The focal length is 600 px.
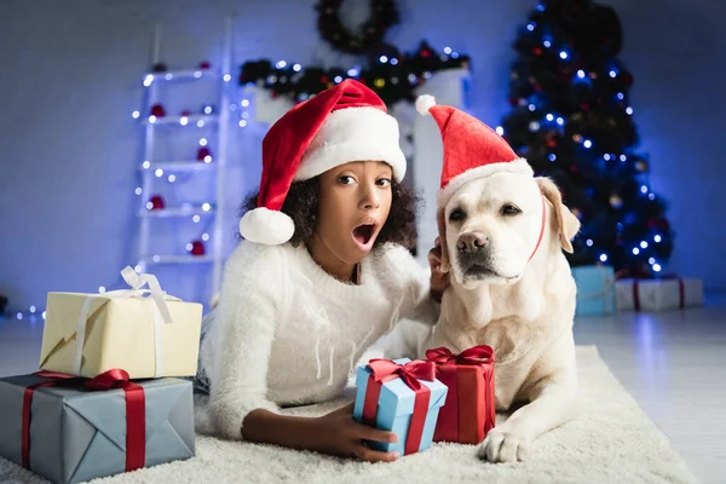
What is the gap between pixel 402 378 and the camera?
1133 mm

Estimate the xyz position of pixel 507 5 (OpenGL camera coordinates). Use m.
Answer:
(1.29, 2.11, -5.38)

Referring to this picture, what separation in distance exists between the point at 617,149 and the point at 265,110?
2885 millimetres

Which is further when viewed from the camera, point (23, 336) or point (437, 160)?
point (437, 160)

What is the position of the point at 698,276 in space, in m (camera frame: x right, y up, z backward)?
(2.96, -0.30, -5.33)

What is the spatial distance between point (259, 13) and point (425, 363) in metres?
5.31

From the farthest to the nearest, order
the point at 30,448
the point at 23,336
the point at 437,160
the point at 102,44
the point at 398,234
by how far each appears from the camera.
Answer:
1. the point at 102,44
2. the point at 437,160
3. the point at 23,336
4. the point at 398,234
5. the point at 30,448

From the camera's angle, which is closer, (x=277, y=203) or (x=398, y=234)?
(x=277, y=203)

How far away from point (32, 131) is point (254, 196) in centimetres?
534

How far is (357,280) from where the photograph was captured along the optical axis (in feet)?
5.43

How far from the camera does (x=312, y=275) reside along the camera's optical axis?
5.04 feet

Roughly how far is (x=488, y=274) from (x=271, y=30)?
16.3 feet

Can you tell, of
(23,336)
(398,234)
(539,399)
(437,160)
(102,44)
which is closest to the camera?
(539,399)

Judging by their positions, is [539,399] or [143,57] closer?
[539,399]

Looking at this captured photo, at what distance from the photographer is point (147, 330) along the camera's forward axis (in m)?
1.13

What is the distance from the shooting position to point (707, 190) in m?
5.31

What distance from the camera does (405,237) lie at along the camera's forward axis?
1816 millimetres

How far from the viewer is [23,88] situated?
6.09 metres

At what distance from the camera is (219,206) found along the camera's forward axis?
17.5 feet

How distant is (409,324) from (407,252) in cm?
33

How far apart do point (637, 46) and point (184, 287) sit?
182 inches

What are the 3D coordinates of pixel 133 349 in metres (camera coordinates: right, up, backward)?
(-0.42, -0.20, -1.11)

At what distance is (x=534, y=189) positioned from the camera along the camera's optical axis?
148 cm
